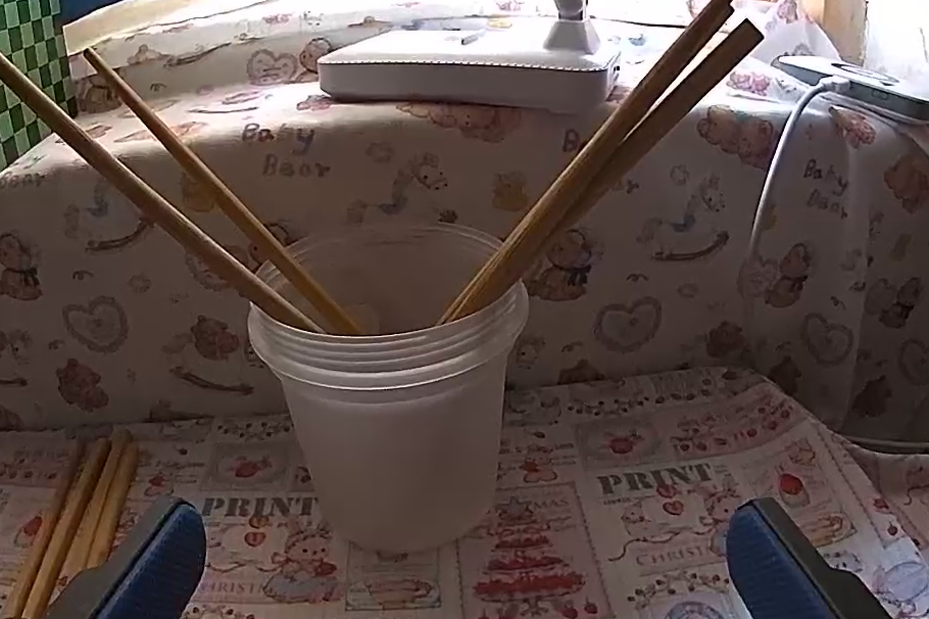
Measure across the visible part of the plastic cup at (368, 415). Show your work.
Real size ≈ 13.0 cm
Edge pixels: (346, 537), (405, 225)
Size in pixels = √((405 − 346)² + (537 − 225)²) = 318 px
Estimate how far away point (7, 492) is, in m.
0.250
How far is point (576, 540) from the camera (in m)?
0.237
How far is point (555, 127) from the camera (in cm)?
25.0
